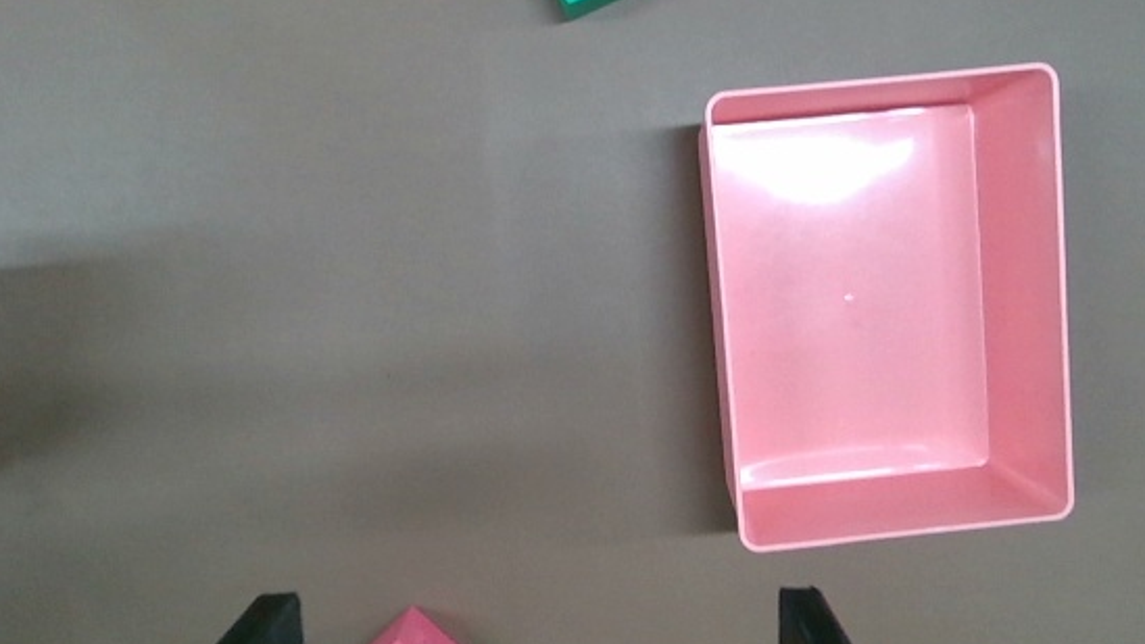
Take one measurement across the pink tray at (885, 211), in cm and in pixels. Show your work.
Real span ≈ 32.8 cm
Opposite edges: (875, 80), (913, 532)
Span in pixels = √((913 − 875)² + (532 − 80)²) = 454 px
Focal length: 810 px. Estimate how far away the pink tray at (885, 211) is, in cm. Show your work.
Distance = focal length × real span ÷ span in pixels = 810 × 32.8 ÷ 454 = 58.5 cm
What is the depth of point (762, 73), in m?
0.635
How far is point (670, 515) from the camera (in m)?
0.671
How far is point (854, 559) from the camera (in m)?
0.678
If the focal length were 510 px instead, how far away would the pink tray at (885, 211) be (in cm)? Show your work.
Distance = focal length × real span ÷ span in pixels = 510 × 32.8 ÷ 454 = 36.8 cm
